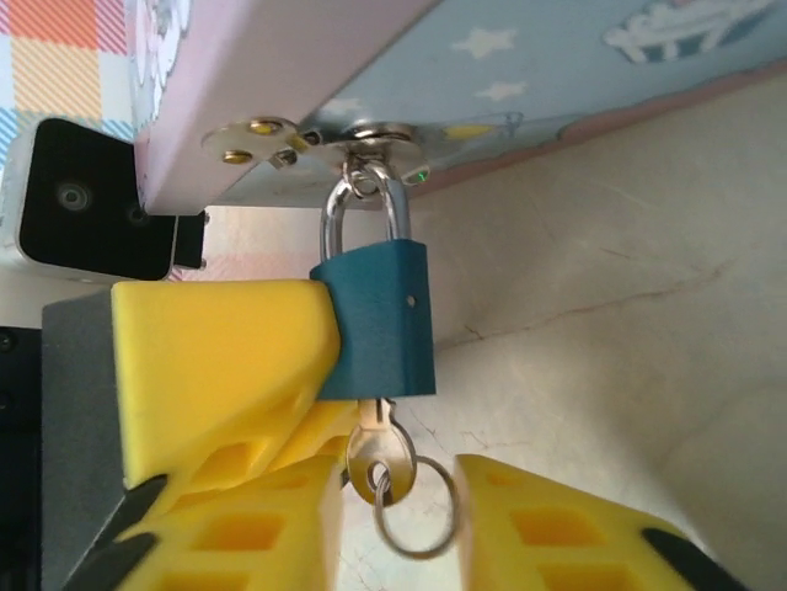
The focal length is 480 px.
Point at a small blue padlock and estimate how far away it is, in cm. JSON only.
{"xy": [375, 320], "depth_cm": 7.6}
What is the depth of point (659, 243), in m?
0.09
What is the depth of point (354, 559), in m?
0.21
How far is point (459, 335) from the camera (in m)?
0.14
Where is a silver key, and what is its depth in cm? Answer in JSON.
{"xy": [379, 454], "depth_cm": 8.4}
